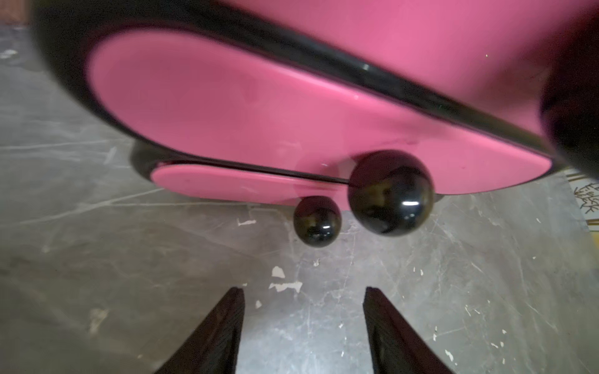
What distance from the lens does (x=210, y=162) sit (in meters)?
0.087

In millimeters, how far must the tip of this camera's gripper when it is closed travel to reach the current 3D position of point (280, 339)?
62

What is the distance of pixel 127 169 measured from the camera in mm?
127

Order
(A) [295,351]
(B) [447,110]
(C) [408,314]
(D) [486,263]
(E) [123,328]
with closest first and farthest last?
(B) [447,110]
(E) [123,328]
(A) [295,351]
(C) [408,314]
(D) [486,263]

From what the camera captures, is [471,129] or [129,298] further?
[129,298]

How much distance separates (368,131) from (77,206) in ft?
0.504

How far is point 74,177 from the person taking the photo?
0.117 metres

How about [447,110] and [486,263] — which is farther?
[486,263]

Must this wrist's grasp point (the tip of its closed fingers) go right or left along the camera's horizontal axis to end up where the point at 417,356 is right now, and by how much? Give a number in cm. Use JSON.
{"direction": "right", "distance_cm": 3.3}

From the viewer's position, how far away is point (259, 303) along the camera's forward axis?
136 millimetres

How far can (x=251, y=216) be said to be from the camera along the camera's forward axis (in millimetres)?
149

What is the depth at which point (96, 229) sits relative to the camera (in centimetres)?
11.4

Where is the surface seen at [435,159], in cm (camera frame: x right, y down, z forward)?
(5.4, -0.8, 8.4)

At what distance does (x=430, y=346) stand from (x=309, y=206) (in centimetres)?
16.9

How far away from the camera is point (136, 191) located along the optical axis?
0.126 metres

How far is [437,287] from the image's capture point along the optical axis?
0.199 m

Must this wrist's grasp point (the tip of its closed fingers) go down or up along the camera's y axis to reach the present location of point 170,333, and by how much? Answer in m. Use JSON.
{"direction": "down", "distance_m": 0.028}

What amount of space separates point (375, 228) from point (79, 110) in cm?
17.8

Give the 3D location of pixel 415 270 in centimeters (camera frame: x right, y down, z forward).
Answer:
(10.7, 7.8, 19.5)

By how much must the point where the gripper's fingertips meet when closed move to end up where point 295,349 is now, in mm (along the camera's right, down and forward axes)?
(-3, 53, 42)

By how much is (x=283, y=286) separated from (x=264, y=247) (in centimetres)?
2.8

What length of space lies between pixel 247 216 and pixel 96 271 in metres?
0.083

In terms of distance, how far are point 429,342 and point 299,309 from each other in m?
0.125

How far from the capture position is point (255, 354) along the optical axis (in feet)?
0.418

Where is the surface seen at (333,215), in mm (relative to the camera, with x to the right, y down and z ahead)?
(19, 19, 123)

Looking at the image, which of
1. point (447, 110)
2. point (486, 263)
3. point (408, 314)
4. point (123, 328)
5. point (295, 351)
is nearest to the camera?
point (447, 110)

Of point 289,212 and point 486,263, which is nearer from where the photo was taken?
point 289,212
